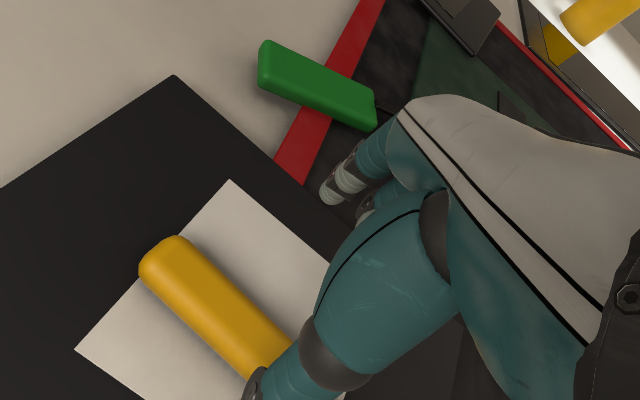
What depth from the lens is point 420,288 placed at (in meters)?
0.088

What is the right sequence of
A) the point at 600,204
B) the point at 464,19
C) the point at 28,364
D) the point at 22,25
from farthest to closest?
the point at 464,19 > the point at 22,25 > the point at 28,364 > the point at 600,204

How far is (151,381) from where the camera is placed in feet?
0.553

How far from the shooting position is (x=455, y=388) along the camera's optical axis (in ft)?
0.873

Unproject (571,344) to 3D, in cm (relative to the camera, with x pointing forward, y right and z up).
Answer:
(5.5, 3.3, -1.9)

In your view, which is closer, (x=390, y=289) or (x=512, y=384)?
(x=512, y=384)

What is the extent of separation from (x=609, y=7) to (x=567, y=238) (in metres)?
1.103

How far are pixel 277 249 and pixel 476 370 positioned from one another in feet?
0.538

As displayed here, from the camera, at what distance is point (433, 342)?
26.6cm

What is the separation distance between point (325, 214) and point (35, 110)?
0.162 m

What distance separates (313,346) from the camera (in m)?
0.108

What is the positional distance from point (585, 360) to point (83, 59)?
26.2cm

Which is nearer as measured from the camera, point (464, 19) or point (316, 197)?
point (316, 197)

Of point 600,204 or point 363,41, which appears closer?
point 600,204

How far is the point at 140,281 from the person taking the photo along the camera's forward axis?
0.183 m

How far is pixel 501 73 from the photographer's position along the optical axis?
1.872ft

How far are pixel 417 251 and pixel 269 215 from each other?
0.522ft

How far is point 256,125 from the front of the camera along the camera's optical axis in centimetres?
28.4

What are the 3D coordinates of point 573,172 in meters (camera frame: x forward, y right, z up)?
(0.066, 0.040, 0.004)

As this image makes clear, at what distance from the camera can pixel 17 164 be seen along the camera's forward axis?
19.0 centimetres

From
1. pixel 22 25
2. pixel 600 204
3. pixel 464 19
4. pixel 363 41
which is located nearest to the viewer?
pixel 600 204

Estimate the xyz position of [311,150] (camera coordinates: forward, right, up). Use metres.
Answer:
(0.285, -0.006, 0.033)

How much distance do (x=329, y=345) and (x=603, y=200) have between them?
6.8 cm
